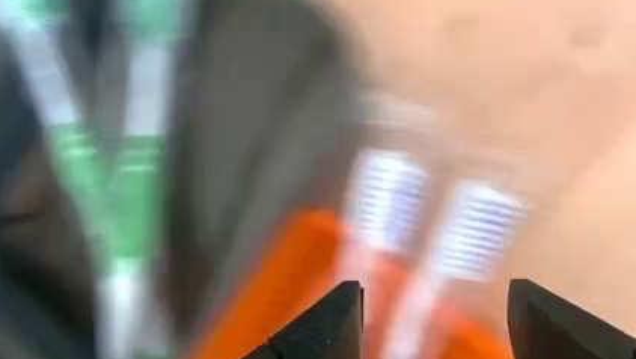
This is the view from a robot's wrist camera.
Find the distance between the surface at x=413, y=258 and the surface at x=338, y=231. Tell me briefly. I'd say 7.6 centimetres.
Find the distance between the surface at x=627, y=175 and the surface at x=621, y=257. Tell me briefly. I'd say 3.4 centimetres.
Find the distance between the surface at x=605, y=266 and the surface at x=609, y=260. Tell me briefly. I'd say 0.3 centimetres.
